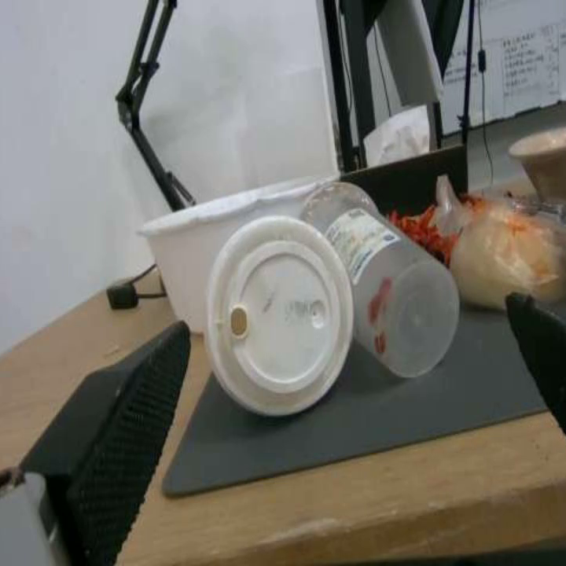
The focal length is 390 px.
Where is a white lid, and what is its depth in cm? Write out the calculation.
Pixel: (281, 297)
Endpoints: (207, 312), (353, 319)
Span in pixels = √((353 − 207)² + (319 − 312)²) = 146 px
Actual span ≈ 8.5 cm
Depth = focal length × actual span / span in pixels = 390 × 8.5 / 146 = 22.7 cm
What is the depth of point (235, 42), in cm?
71.9
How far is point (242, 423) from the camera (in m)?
0.237
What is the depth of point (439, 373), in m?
0.236
